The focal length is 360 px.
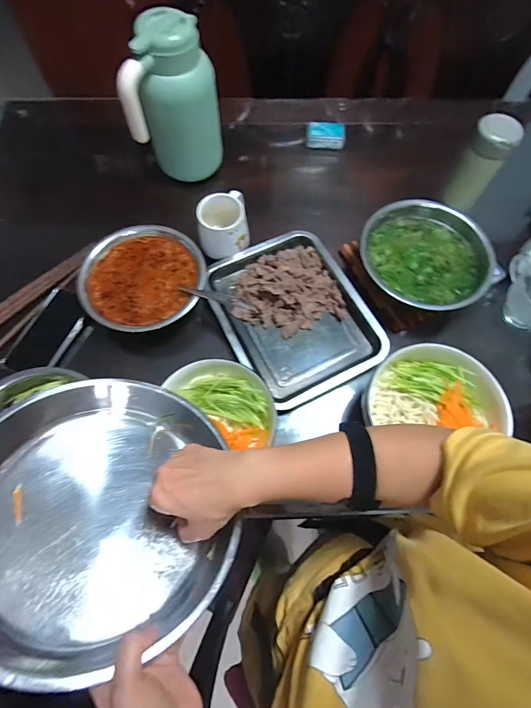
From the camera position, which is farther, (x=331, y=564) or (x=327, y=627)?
(x=331, y=564)

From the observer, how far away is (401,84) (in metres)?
1.00

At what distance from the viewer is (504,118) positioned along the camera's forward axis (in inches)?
21.35

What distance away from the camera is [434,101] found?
3.286 feet

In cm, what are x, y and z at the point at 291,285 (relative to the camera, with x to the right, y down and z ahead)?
(4.6, -12.1, 63.5)

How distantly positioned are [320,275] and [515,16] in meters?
0.81

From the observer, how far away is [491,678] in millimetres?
188

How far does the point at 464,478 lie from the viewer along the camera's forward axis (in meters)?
0.28

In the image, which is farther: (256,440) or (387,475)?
(256,440)

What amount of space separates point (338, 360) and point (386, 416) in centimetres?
13.2

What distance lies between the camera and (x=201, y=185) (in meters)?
0.80

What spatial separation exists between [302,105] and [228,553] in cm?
119.1

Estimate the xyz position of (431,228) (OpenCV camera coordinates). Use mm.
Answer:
(314, -238, 684)

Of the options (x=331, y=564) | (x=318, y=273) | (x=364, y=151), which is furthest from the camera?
(x=364, y=151)

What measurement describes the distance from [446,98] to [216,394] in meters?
1.06

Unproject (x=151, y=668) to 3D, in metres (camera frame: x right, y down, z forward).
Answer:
(-0.094, 0.259, 0.298)

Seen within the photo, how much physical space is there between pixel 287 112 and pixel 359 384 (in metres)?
0.93

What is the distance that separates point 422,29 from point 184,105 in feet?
2.24

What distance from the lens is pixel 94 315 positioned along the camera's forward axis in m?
0.59

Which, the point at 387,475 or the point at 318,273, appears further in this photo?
the point at 318,273

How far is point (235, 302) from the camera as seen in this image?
2.131 feet

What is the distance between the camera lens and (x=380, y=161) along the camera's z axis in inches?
45.82

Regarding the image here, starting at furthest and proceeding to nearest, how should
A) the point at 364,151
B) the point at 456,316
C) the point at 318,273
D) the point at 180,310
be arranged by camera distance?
the point at 364,151 → the point at 456,316 → the point at 318,273 → the point at 180,310
